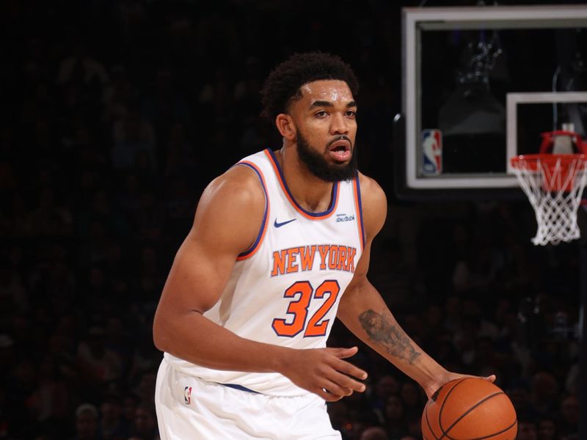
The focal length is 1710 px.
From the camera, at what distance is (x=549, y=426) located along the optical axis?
11828mm

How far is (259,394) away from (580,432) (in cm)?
507

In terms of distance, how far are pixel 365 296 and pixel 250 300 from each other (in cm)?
90

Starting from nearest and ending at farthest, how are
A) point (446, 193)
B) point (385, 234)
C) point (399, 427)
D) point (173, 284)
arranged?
point (173, 284) < point (446, 193) < point (399, 427) < point (385, 234)

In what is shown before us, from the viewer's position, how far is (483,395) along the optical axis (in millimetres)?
5684

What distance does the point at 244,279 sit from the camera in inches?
222

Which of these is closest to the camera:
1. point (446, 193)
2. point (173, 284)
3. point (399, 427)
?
point (173, 284)

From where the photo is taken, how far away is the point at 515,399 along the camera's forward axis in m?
12.3

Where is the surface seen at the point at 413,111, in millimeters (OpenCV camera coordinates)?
(686, -618, 9789)

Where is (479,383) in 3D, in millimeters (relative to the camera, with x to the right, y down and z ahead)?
(624, 550, 5750)

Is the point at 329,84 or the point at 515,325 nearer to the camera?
the point at 329,84

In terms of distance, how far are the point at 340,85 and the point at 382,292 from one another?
8.00 metres

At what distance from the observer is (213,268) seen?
5.29 meters

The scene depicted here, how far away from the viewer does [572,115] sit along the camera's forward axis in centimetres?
1034

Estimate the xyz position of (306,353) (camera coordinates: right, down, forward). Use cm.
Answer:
(3, 35, 450)

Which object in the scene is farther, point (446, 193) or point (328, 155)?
point (446, 193)

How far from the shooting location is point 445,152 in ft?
32.7

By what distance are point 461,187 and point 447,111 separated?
92 cm

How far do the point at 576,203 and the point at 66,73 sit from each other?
704cm

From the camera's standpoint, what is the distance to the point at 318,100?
5746mm

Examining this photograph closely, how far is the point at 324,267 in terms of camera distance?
5.79 meters

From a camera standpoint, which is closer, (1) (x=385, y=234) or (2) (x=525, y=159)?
(2) (x=525, y=159)

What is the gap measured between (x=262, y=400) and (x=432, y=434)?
607 mm
